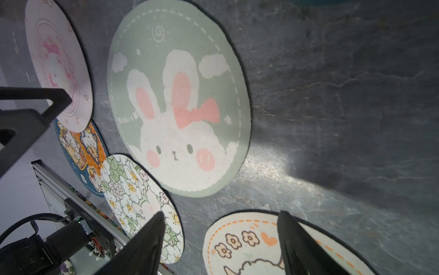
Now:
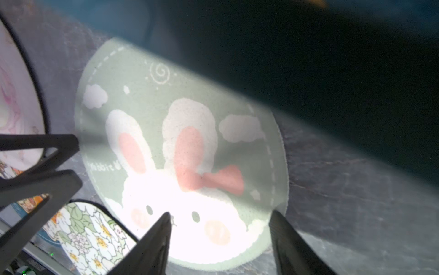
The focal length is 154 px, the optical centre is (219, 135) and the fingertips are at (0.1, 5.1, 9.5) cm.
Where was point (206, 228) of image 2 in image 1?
[197, 157]
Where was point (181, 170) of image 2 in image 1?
[177, 110]
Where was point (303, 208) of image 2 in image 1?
[276, 135]
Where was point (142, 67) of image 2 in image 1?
[147, 31]
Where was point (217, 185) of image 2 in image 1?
[201, 118]
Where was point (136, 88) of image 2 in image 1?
[144, 49]
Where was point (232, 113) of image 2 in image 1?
[206, 54]
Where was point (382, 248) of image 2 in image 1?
[340, 162]
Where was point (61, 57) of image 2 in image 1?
[103, 36]
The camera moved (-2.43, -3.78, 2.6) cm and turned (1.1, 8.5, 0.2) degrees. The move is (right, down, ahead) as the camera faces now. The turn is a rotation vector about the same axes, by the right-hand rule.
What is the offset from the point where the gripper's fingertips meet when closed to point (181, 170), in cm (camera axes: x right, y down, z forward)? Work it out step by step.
Same point in image 1: (177, 110)
Lens distortion: small, but non-square pixels can throw off triangulation
Depth by eye ≈ 10.8 cm
Right of the camera ≈ -2.6 cm
Down from the camera ≈ 2.3 cm
From the fingertips = (right, down, depth) − fingertips = (-2.6, 2.3, 10.8) − (0.1, 5.1, 9.5) = (-2.7, -2.8, 1.3) cm
Between the fingers? no
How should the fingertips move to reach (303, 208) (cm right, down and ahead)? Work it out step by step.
Same point in image 1: (276, 135)
Lens distortion: small
With the camera's turn undone = (276, 135) rotated by (-1.1, -8.5, -0.2) degrees = (251, 138)
Parallax in y = 138 − 208 = -70 px
Pixels from centre = 138 − 135 = 3 px
Depth = (focal length × move down − pixels from centre × move ahead) ÷ parallax = (154 × (-3.78) − 3 × 2.6) ÷ (-70) = (-582.12 − 7.8) ÷ (-70) = -589.92 ÷ (-70) = 8.4 cm
Right of the camera ≈ 4.6 cm
Down from the camera ≈ 3.8 cm
From the fingertips = (right, down, depth) − fingertips = (4.6, 3.8, 8.4) − (0.1, 5.1, 9.5) = (4.5, -1.3, -1.1) cm
Between the fingers? maybe
